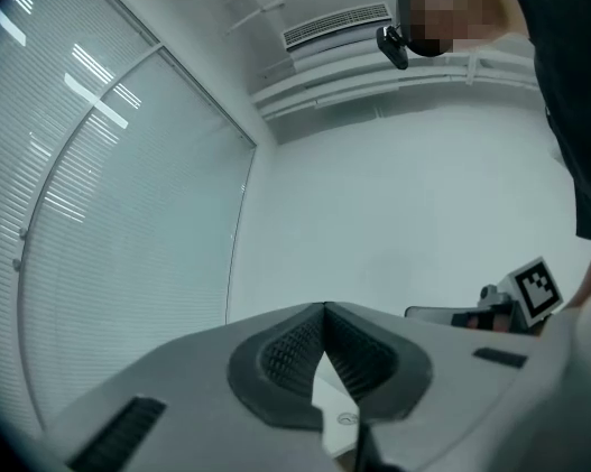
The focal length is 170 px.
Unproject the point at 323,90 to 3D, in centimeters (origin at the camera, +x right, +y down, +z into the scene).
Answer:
(20.6, -124.3, 112.3)

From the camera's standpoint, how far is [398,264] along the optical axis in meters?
0.926

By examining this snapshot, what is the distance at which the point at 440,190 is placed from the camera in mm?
876

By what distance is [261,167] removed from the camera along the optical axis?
57.60 inches

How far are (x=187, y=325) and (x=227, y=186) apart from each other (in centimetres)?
91.0

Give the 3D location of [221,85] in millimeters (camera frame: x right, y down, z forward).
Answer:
(-615, -1127, 977)

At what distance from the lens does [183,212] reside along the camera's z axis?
2.858 ft

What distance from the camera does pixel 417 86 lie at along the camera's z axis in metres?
1.092

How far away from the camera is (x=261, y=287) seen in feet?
4.385

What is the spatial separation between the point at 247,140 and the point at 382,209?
1250 mm

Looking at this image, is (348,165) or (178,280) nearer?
(178,280)

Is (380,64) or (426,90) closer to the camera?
(380,64)

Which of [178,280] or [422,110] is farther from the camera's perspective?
[422,110]

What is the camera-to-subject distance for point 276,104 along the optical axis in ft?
4.326

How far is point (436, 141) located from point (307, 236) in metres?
1.296

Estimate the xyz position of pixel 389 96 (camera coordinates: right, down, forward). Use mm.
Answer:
(932, -1419, 1218)

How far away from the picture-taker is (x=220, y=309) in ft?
3.404

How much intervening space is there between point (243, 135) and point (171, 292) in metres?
1.257

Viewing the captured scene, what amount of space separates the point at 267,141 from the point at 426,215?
5.051 feet

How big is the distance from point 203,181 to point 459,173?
175.4cm

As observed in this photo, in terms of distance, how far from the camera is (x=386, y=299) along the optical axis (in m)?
0.915
